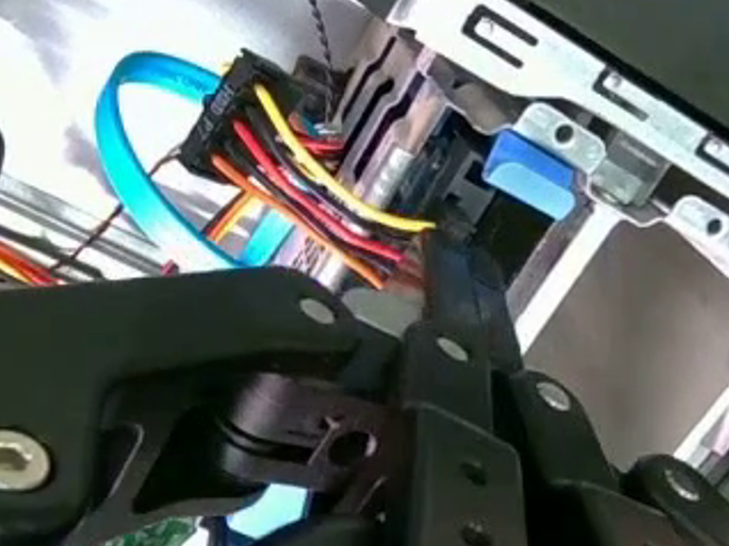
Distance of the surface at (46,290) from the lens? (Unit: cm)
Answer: It's 9.2 centimeters away.
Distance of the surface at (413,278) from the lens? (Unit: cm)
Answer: Close to 15.2 centimeters.
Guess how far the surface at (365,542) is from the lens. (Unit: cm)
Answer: About 8.7 centimeters.
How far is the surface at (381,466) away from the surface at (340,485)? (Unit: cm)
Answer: roughly 1.4 centimeters
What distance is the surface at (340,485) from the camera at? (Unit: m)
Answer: Maybe 0.112 meters.
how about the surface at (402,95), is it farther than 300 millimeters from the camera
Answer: no
